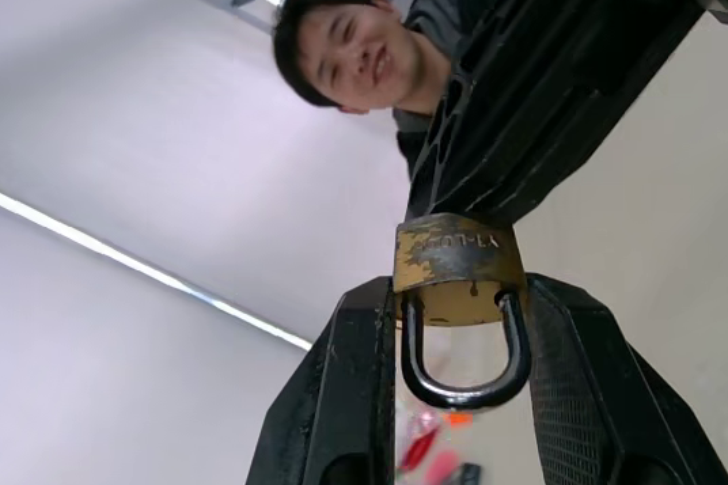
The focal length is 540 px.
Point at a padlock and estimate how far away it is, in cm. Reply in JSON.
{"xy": [459, 275], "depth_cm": 9.2}
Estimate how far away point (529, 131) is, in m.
0.10
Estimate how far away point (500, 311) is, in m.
0.10
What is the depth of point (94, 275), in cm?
90.7
